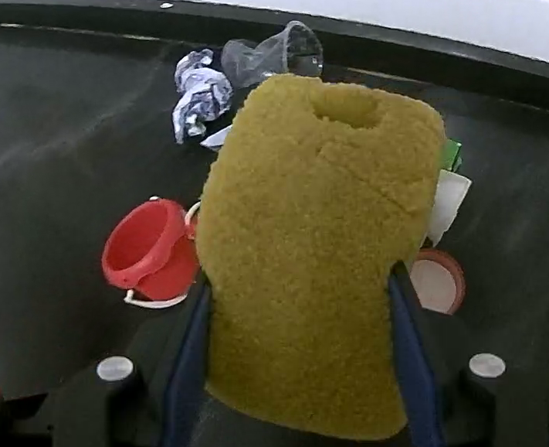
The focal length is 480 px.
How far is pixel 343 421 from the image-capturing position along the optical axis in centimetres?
11.7

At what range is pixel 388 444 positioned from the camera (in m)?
0.272

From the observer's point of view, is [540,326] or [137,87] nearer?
[540,326]

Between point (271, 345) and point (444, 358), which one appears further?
point (271, 345)

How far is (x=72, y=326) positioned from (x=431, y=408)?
1.026 ft

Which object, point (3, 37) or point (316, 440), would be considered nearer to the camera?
point (316, 440)

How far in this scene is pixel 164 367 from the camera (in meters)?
0.087

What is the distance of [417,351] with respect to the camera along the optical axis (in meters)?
0.090

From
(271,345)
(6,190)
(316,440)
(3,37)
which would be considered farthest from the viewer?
(3,37)

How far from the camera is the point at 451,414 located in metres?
0.074

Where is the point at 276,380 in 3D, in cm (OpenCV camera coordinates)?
(0.0, 4.0, 11.8)

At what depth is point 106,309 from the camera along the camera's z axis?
1.092 feet

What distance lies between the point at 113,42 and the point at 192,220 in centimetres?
27.5

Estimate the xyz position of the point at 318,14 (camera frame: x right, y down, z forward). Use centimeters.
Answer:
(3.7, -18.1, 38.4)

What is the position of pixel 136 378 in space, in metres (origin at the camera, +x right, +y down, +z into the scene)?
(-0.026, 0.029, 0.082)

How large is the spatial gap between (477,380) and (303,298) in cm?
5.1

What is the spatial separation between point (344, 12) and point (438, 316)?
341mm

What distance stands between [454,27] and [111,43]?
35.0cm

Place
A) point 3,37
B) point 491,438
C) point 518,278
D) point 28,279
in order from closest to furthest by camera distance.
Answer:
point 491,438, point 518,278, point 28,279, point 3,37

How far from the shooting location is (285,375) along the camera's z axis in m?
0.117

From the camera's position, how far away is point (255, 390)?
0.119 meters

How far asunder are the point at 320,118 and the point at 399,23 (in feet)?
0.931

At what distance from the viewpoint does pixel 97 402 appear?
2.94 inches
